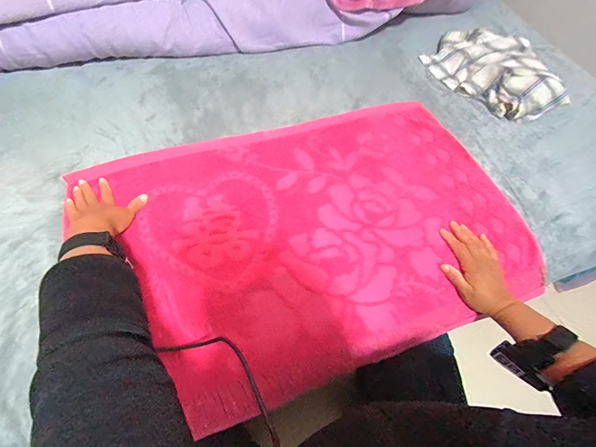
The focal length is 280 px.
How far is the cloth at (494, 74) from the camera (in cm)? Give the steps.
Endpoints: (441, 36), (562, 106)
True span ≈ 32.7 cm
Span in the image = √((562 - 441)² + (106 - 36)²) = 140 px
Depth = focal length × true span / span in the image = 280 × 32.7 / 140 = 65.4 cm
